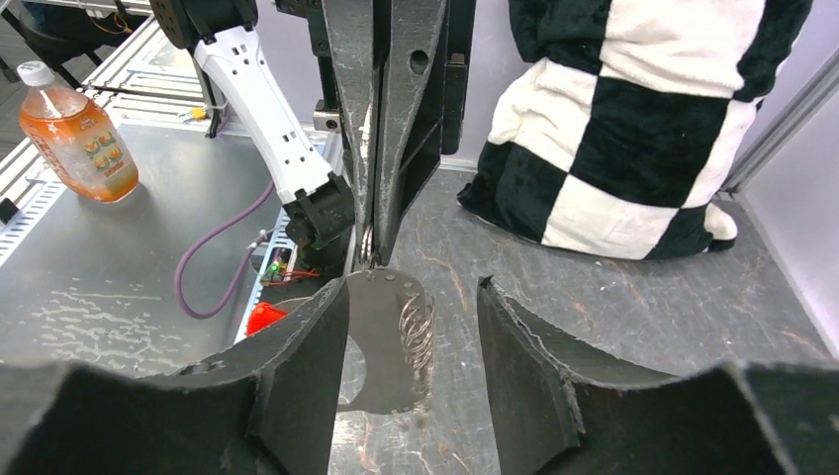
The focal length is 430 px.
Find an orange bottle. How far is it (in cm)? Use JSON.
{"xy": [68, 128], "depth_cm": 54.7}
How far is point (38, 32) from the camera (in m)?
1.223
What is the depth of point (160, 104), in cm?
81.8
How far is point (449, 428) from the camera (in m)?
0.499
